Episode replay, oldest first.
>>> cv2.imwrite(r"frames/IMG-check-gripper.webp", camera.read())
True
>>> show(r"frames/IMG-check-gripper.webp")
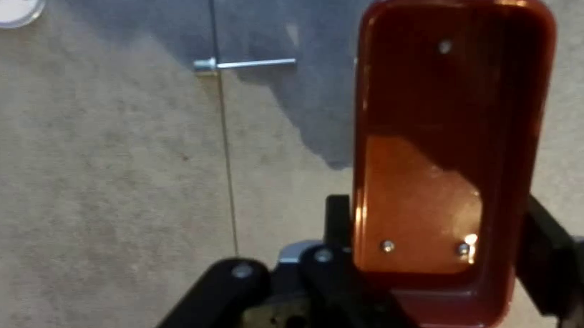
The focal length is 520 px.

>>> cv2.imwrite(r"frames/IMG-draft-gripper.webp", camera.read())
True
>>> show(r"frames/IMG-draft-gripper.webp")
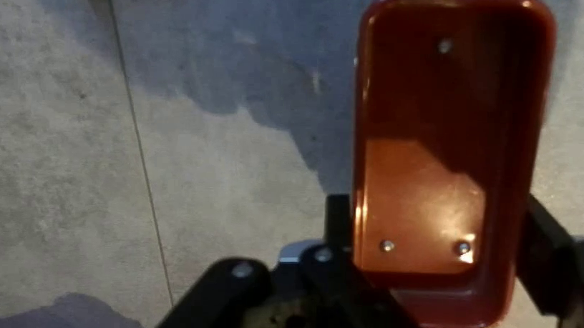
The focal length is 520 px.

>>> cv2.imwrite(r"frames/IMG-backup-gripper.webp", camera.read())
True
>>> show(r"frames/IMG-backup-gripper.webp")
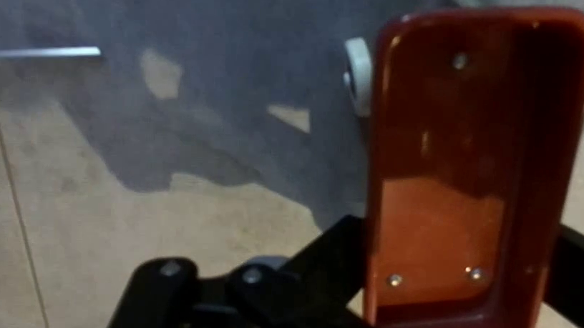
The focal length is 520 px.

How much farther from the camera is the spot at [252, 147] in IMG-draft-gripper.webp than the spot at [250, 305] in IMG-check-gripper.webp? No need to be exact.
0.09 m

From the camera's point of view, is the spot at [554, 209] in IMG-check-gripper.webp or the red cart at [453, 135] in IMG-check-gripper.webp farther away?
The spot at [554, 209] in IMG-check-gripper.webp

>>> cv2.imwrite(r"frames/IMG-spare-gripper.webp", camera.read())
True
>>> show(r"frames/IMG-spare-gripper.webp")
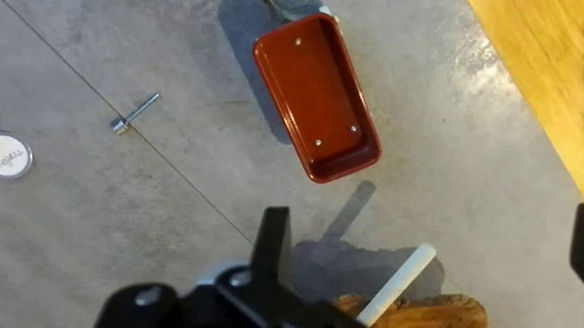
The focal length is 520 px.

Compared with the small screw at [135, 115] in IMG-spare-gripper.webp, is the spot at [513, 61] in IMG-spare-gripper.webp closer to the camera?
No

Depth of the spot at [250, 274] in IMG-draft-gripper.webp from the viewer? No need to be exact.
0.12 m

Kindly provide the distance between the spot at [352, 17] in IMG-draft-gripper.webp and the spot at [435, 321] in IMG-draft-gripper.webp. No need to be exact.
0.10 m

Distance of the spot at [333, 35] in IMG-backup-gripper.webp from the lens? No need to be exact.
0.15 m

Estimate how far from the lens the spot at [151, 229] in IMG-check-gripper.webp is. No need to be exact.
0.24 m

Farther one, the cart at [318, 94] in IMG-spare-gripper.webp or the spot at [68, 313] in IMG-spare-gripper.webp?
The spot at [68, 313] in IMG-spare-gripper.webp

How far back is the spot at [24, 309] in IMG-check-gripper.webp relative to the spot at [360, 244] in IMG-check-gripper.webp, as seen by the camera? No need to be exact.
0.10 m

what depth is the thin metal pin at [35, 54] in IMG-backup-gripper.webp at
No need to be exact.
0.14 m

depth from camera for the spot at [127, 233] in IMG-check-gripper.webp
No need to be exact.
0.24 m

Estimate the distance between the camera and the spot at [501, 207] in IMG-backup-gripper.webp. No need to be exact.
0.15 m

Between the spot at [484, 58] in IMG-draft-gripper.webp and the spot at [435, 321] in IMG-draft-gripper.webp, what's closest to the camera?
The spot at [484, 58] in IMG-draft-gripper.webp

